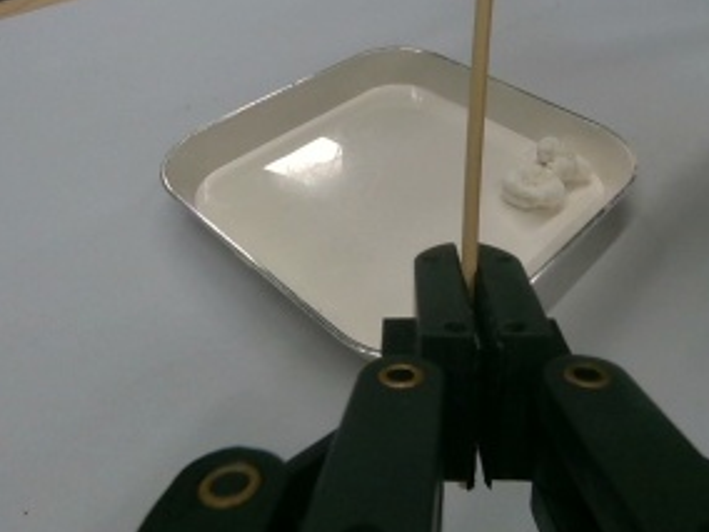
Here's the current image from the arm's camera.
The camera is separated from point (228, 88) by 29.4 cm.
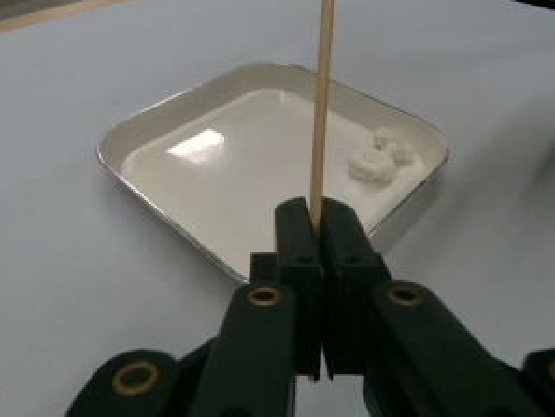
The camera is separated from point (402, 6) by 42.7 cm.
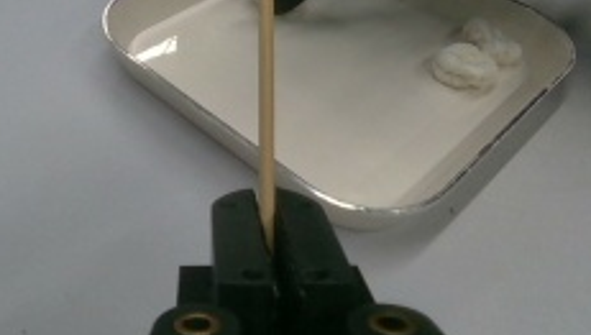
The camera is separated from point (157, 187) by 18.5 cm.
